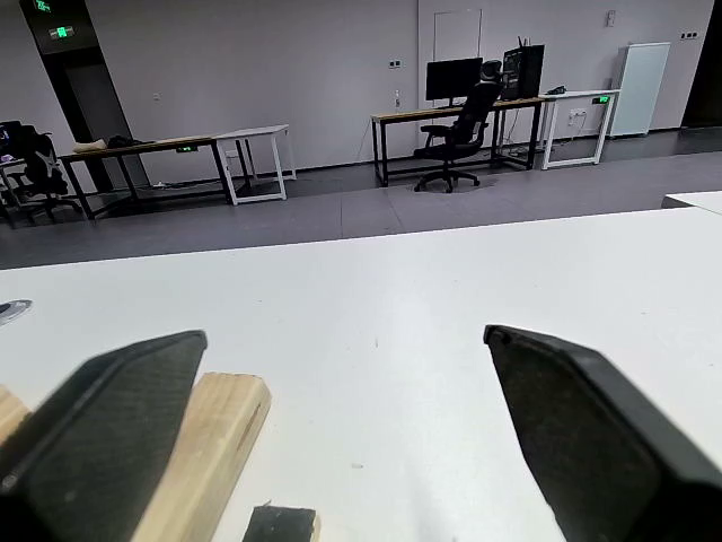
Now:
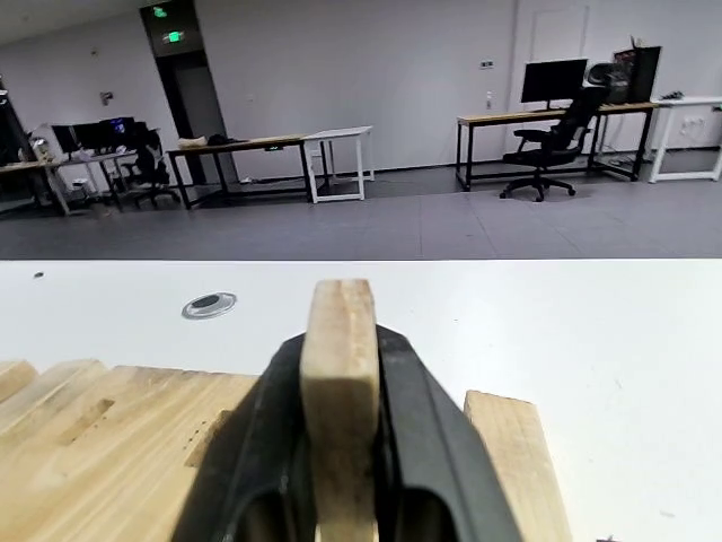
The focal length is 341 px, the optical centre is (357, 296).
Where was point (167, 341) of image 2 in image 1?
out of view
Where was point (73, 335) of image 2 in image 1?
out of view
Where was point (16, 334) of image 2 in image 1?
out of view
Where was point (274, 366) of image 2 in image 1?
on the gripper
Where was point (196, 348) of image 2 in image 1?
out of view
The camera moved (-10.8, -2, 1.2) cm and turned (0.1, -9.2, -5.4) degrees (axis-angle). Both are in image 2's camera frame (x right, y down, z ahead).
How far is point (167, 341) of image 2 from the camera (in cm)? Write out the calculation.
In image 1: out of view, so can't triangulate
Depth ≈ 30.8 cm
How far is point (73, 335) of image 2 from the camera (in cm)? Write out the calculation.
In image 1: out of view, so can't triangulate
Depth ≈ 33.4 cm
